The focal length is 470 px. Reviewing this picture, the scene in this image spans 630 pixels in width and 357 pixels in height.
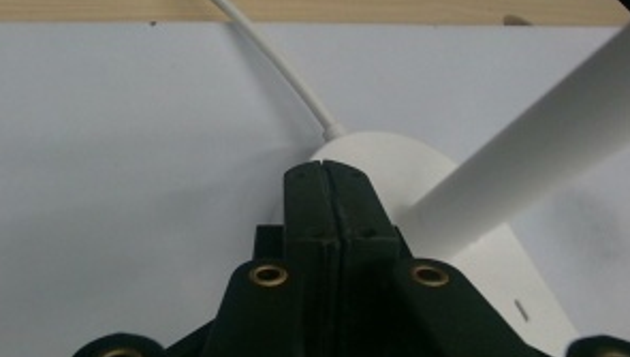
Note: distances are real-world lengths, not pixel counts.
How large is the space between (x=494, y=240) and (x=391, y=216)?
1.85 inches

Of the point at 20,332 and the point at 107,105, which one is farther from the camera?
the point at 107,105

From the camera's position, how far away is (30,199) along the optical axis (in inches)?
6.08

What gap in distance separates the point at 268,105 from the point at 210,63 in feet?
0.12

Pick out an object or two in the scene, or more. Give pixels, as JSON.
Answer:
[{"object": "white power cord", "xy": [244, 20]}]

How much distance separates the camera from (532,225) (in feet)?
0.84

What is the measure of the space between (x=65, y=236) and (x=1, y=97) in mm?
64

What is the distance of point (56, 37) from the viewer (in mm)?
193

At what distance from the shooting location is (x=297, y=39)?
259mm

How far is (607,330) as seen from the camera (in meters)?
0.24

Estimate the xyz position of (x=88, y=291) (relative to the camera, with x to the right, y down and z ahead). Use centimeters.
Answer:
(-7.5, 3.7, 14.7)

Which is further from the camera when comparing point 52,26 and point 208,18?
point 208,18

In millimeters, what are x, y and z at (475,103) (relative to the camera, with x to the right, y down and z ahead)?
(99, -46, 295)

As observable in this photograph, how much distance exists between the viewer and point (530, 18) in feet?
1.45

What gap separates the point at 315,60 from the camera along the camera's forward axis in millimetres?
255

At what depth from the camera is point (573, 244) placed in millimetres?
262

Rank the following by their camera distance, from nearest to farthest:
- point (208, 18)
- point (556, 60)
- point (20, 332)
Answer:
point (20, 332), point (208, 18), point (556, 60)

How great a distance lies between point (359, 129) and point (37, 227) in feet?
0.50
